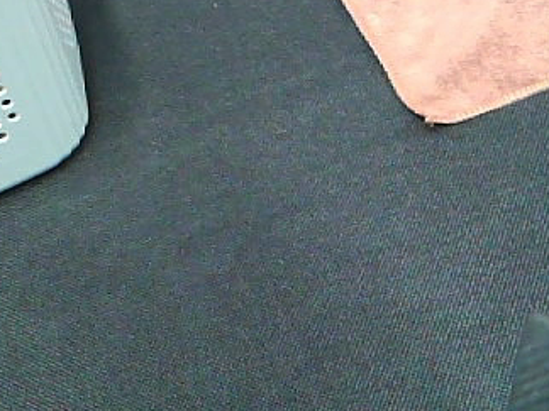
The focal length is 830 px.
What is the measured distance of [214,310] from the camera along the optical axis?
0.41m

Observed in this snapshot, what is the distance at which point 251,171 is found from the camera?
0.46 meters

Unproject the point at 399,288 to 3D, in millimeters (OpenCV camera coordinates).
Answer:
(59, 40, 410)

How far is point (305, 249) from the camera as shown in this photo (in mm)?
429

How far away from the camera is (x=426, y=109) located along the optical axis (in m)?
0.47

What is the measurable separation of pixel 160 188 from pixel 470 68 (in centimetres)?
19.1

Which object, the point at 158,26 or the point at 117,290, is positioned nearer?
the point at 117,290

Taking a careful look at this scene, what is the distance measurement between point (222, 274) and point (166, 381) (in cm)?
6.1

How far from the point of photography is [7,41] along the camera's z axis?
1.293 feet

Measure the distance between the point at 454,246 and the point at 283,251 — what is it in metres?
0.08

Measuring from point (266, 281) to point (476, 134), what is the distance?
14.2cm

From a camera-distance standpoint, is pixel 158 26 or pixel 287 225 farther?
pixel 158 26

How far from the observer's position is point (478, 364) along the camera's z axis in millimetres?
384

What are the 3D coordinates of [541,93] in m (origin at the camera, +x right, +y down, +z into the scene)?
(0.147, -0.062, 0.473)

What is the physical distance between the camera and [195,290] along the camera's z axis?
0.42 metres

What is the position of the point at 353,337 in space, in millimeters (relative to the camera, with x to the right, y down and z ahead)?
(36, 61, 398)

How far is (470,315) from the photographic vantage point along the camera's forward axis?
1.309 ft

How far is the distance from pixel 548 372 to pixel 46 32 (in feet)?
1.17

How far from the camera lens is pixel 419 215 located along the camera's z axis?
0.43 meters

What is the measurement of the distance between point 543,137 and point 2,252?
29.6 cm

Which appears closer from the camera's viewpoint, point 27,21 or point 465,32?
point 27,21
